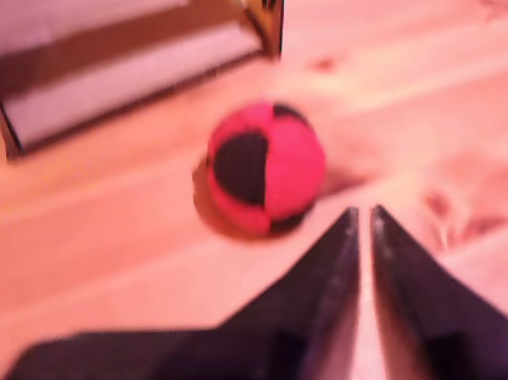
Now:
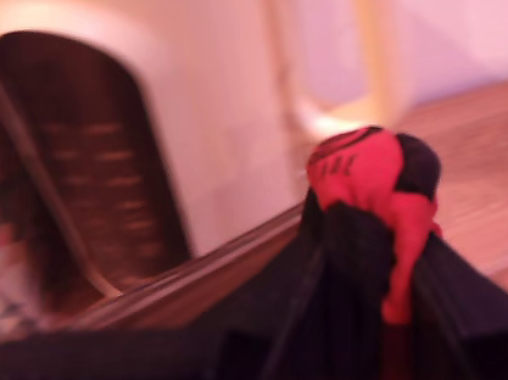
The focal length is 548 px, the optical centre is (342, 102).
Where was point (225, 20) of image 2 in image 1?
out of view
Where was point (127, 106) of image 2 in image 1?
out of view
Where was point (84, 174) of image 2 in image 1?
out of view
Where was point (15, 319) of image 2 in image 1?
out of view
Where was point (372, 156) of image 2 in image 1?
moved
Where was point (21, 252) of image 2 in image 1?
out of view
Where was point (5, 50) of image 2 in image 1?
out of view
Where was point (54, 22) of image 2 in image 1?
out of view
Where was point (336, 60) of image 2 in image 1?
out of view
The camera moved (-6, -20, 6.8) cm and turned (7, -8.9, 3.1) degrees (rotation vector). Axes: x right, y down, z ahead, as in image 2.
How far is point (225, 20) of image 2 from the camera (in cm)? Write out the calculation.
Same point in image 1: out of view, so can't triangulate
Depth by eye ≈ 25.2 cm
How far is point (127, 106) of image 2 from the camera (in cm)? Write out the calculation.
Same point in image 1: out of view, so can't triangulate
Depth by eye ≈ 24.4 cm
